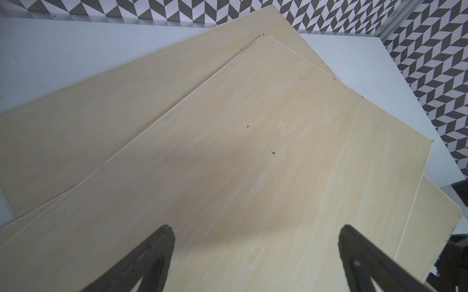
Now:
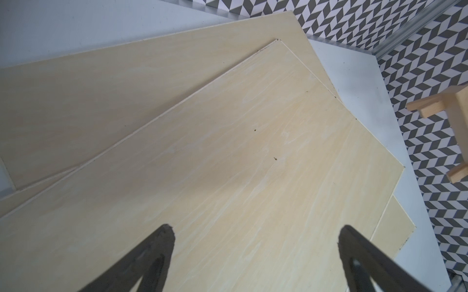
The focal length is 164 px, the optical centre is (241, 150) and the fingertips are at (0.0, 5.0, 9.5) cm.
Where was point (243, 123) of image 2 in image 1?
[234, 121]
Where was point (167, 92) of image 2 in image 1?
[155, 105]
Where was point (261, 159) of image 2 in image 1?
[257, 155]
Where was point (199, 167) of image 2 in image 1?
[191, 172]
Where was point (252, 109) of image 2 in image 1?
[242, 106]
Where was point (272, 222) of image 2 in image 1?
[276, 222]
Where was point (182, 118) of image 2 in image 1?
[171, 126]
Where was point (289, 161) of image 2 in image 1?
[290, 153]
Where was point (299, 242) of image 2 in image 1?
[311, 243]
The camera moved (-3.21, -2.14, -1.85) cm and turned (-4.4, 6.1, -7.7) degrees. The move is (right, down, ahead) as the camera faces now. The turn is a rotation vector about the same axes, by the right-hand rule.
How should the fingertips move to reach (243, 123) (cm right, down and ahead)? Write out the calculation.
Same point in image 1: (234, 121)
Lens distortion: small
With the camera's turn undone = (234, 121) rotated by (4.4, -6.1, 7.7) degrees = (221, 106)
Shift in x = 221 − 243 = -22 px
Pixels from centre = 221 − 241 = -20 px
Depth = (focal length × move right − pixels from centre × move ahead) / shift = (164 × (-3.21) − (-20) × (-1.85)) / (-22) = (-526.44 − 37) / (-22) = -563.44 / (-22) = 25.6 cm
Right of the camera ≈ 0.2 cm
Down from the camera ≈ -4.0 cm
From the fingertips = (right, down, depth) − fingertips = (0.2, -4.0, 25.6) − (0.0, 5.0, 9.5) = (0.2, -9.0, 16.1) cm
Between the fingers? no
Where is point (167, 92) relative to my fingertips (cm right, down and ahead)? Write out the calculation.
Same point in image 1: (155, 105)
Lens distortion: small
With the camera's turn undone = (155, 105) rotated by (4.4, -6.1, 7.7) degrees = (137, 74)
Shift in x = 137 − 167 = -30 px
Pixels from centre = 137 − 241 = -104 px
Depth = (focal length × move right − pixels from centre × move ahead) / shift = (164 × (-3.21) − (-104) × (-1.85)) / (-30) = (-526.44 − 192.4) / (-30) = -718.84 / (-30) = 24.0 cm
Right of the camera ≈ -10.8 cm
Down from the camera ≈ -8.0 cm
From the fingertips = (right, down, depth) − fingertips = (-10.8, -8.0, 24.0) − (0.0, 5.0, 9.5) = (-10.8, -13.0, 14.5) cm
Between the fingers? no
